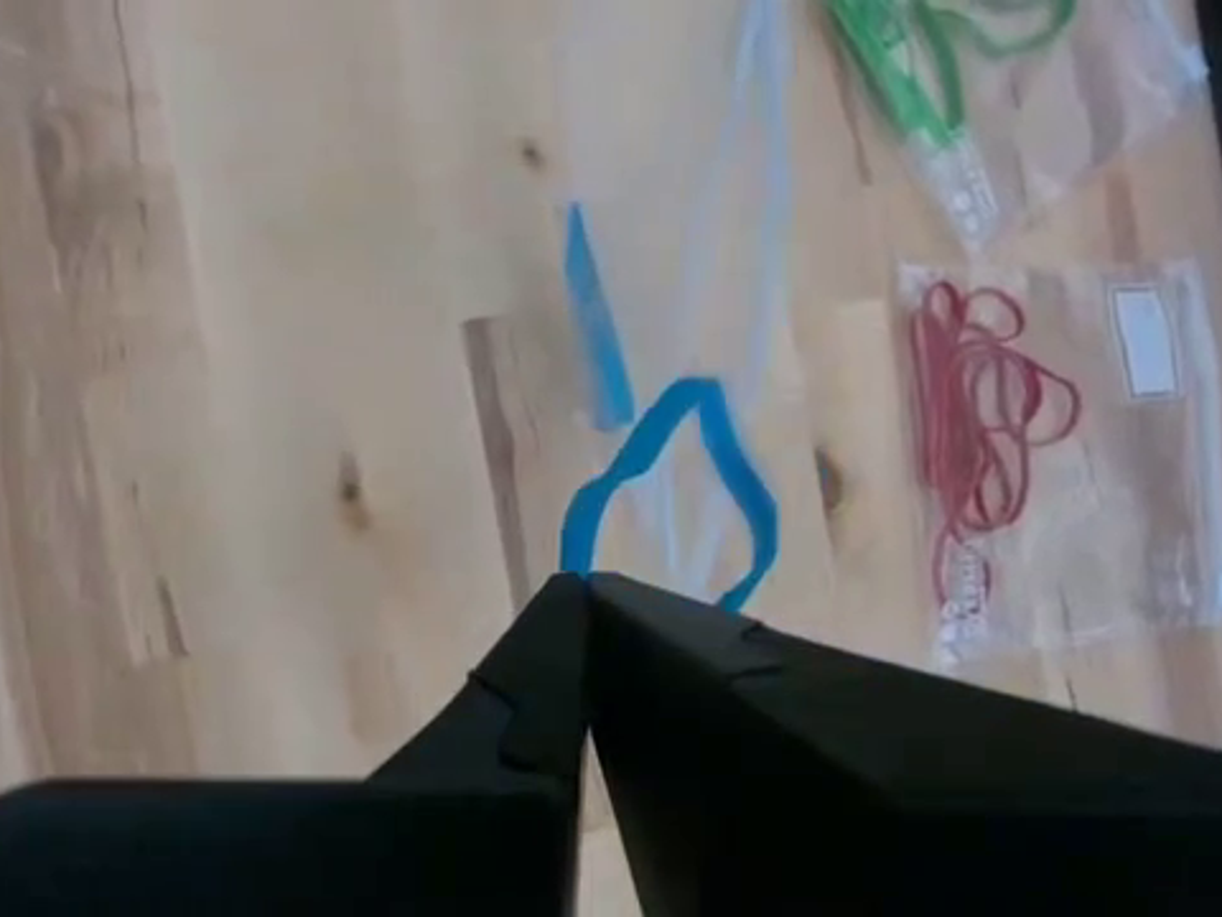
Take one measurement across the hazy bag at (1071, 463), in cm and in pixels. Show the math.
Physical size ≈ 15.9 cm
Opposite edges: (1053, 272), (1088, 640)
Size in the image = sqrt((1088 - 1053)^2 + (640 - 272)^2) = 370 px
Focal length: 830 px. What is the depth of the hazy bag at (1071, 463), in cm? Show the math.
Depth = focal length * physical size / size in the image = 830 * 15.9 / 370 = 35.7 cm
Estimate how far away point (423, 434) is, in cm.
30.1
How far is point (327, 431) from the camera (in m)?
0.294
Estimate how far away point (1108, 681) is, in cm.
35.2
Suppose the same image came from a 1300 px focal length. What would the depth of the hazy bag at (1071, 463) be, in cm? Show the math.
Depth = focal length * physical size / size in the image = 1300 * 15.9 / 370 = 55.9 cm
